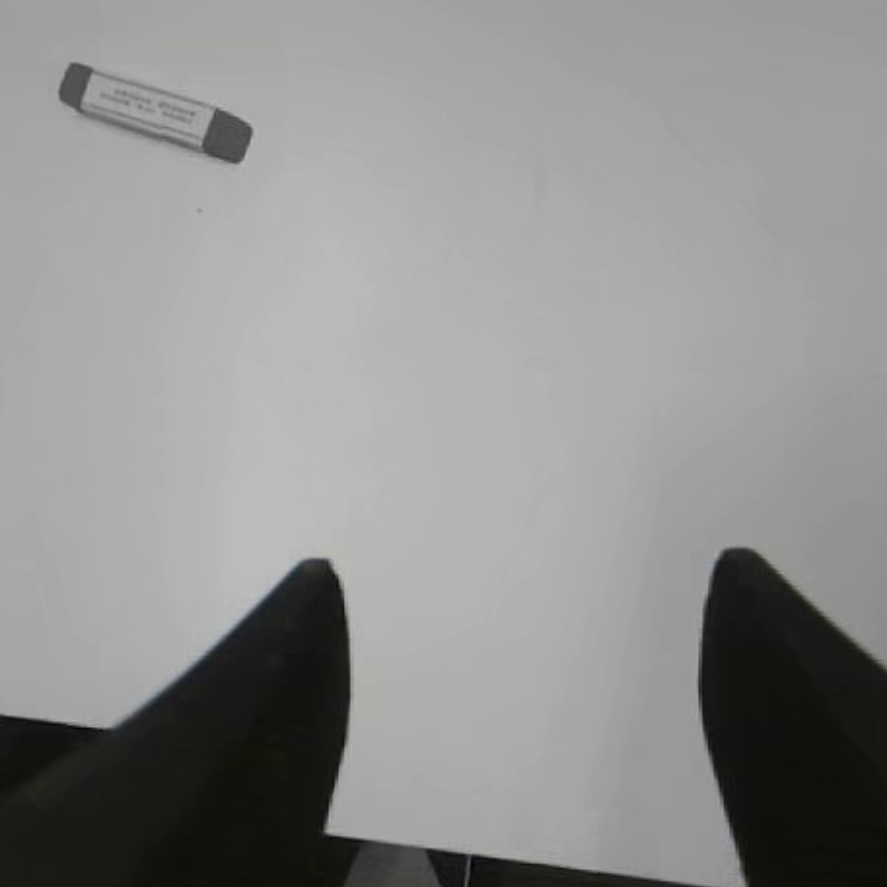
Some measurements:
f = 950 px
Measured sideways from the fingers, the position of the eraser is one hundred thirty-seven millimetres to the left.
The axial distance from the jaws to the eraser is two hundred fifty-seven millimetres.
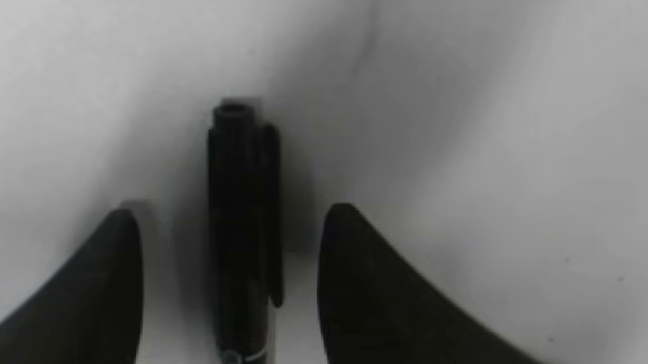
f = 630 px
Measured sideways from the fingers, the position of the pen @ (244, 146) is two millimetres to the right.
